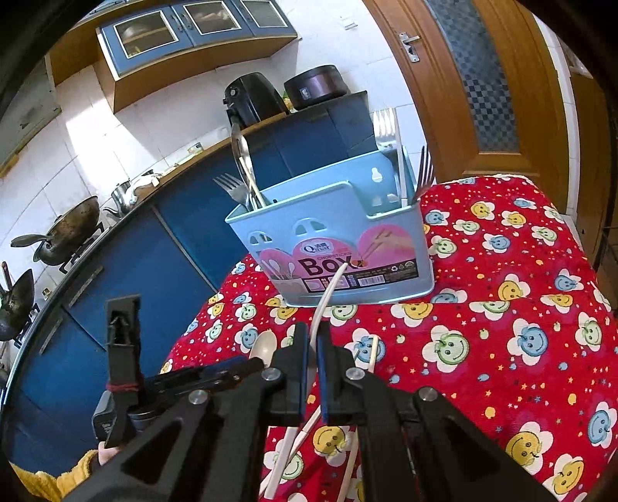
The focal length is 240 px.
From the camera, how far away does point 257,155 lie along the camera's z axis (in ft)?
2.332

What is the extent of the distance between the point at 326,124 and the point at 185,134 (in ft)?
2.283

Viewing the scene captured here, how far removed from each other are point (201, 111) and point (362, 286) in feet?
4.181

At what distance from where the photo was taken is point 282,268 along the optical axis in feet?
0.836

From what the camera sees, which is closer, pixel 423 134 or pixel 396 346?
pixel 396 346

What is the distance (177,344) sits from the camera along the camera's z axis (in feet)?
1.101

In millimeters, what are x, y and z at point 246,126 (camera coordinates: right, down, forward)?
(-288, -648, 912)

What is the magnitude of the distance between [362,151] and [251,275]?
1035 millimetres

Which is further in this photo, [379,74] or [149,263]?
[379,74]

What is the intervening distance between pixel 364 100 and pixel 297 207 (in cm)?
133.1

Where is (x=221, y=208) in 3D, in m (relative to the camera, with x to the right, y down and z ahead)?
(-0.263, -0.178, 0.656)

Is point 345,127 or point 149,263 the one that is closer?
point 149,263

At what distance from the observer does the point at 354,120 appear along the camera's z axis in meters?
1.052

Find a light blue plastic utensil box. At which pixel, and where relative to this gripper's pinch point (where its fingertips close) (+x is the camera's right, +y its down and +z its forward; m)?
[347,247], offset (0.032, -0.055, 0.075)

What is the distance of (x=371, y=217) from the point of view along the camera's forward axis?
0.183 metres

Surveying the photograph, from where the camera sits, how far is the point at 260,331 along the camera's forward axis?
0.890 ft

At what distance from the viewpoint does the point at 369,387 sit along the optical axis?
0.236ft

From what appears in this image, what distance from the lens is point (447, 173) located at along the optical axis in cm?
109.9
